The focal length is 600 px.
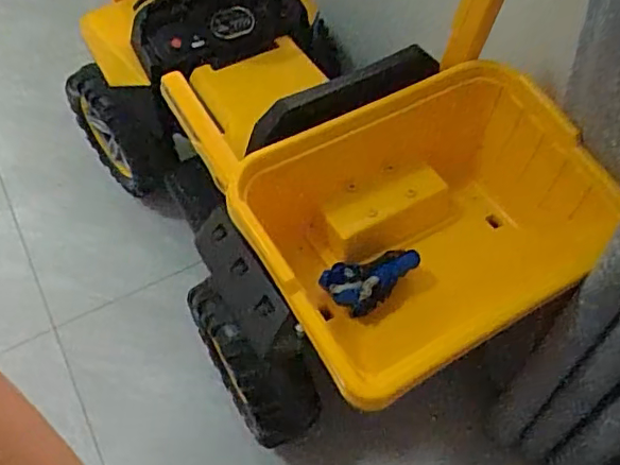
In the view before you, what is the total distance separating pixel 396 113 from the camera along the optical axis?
0.761 meters

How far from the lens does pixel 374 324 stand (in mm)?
779

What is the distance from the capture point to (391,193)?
0.816 m

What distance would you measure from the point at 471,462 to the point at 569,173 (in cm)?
48.1

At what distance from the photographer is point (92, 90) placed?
1.157 metres

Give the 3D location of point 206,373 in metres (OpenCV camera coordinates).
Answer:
(-0.190, 0.258, 1.104)

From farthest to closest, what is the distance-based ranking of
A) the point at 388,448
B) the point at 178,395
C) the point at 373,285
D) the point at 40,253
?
the point at 40,253, the point at 178,395, the point at 388,448, the point at 373,285

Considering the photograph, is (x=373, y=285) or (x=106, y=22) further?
(x=106, y=22)

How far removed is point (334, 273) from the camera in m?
0.771

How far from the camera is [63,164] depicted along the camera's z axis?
4.630 feet

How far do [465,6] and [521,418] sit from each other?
58.3cm

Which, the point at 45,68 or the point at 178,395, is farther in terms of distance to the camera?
the point at 45,68

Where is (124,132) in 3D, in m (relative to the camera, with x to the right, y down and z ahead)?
(-0.373, -0.202, 1.210)

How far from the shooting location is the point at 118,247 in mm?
1274

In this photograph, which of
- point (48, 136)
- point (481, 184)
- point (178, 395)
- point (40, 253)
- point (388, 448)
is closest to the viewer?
point (481, 184)

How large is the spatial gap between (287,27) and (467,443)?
84.6cm

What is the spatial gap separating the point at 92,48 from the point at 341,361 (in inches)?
38.57

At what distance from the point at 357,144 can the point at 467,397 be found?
42.2 centimetres

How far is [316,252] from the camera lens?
2.749ft

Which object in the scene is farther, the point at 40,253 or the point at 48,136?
the point at 48,136

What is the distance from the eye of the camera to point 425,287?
789 millimetres

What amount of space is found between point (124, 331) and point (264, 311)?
1.607ft

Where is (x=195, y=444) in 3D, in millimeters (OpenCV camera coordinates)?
(-205, 380, 1079)
